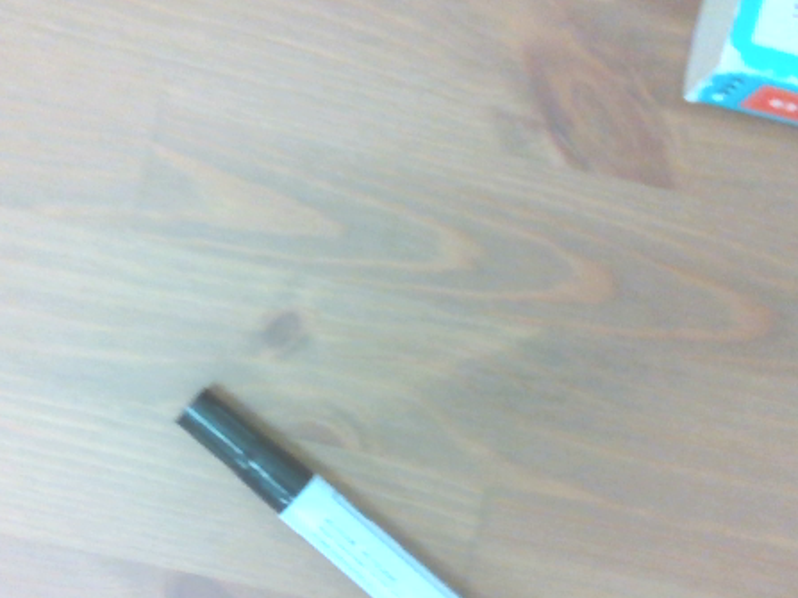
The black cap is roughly 1.2 cm across.
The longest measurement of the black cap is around 3.7 cm.
